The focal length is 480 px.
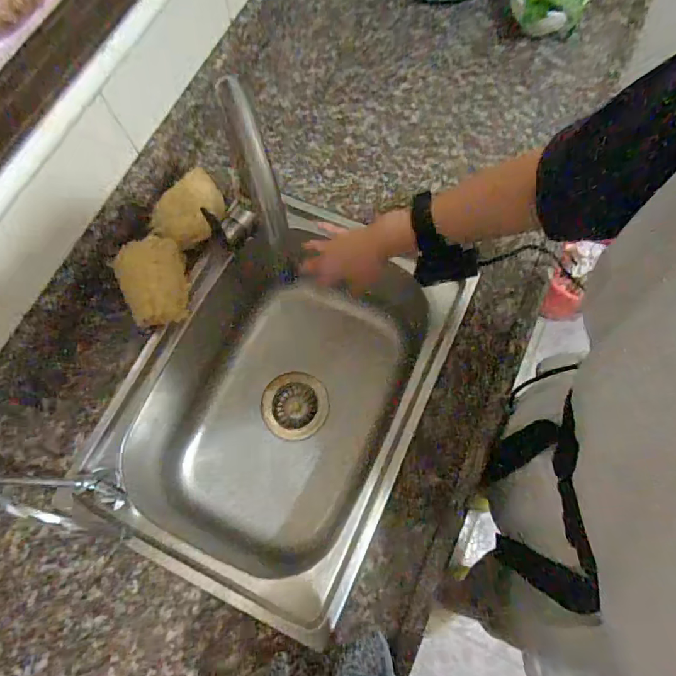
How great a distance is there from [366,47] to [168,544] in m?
0.771

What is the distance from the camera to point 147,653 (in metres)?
0.499

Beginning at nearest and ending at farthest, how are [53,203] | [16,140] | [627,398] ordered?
1. [627,398]
2. [16,140]
3. [53,203]

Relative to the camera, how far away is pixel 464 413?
1.869 ft

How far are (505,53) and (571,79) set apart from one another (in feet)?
0.352

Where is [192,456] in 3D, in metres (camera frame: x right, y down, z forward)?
(-0.222, 0.181, 0.733)

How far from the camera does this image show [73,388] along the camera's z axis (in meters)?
0.593

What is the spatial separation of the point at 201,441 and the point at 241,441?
6.1 cm

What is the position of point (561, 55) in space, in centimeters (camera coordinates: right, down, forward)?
(34.3, -43.3, 73.5)

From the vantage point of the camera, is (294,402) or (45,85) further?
(294,402)

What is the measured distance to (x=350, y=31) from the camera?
2.545 feet

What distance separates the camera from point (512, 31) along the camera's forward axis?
748 mm

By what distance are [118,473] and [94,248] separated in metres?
0.277

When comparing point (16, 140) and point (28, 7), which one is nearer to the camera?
point (16, 140)

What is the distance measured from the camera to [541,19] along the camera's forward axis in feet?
2.326

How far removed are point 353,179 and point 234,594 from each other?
0.541m

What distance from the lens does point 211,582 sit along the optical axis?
20.54 inches

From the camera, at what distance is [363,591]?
511 millimetres

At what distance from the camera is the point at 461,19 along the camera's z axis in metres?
0.773

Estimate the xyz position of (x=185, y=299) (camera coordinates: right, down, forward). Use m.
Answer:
(-0.195, -0.049, 0.615)

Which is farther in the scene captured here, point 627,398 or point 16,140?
point 16,140

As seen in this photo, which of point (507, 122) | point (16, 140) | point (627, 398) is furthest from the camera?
point (507, 122)

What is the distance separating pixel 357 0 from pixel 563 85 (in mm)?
361
